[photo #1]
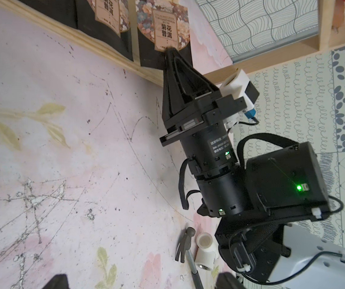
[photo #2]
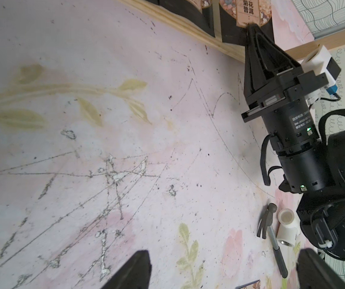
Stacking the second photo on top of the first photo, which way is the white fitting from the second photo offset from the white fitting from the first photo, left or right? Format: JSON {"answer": "right"}
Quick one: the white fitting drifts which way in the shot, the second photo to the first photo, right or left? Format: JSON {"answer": "left"}
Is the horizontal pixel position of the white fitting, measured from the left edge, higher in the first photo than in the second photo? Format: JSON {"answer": "no"}
